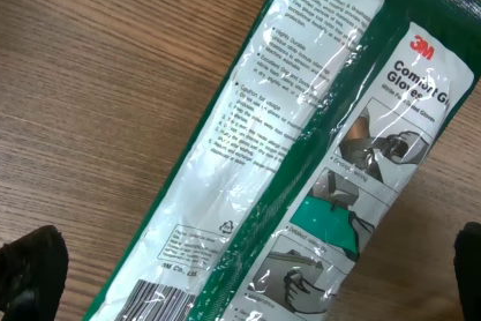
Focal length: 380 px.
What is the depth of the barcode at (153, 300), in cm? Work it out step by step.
True size: about 3.5 cm
Endpoints: (128, 300), (193, 300)
Size in the image = 193 - 128 = 65 px
Depth = focal length * true size / size in the image = 380 * 3.5 / 65 = 20.5 cm
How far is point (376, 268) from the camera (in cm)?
24.6
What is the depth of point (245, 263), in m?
0.215
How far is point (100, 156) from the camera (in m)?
0.200
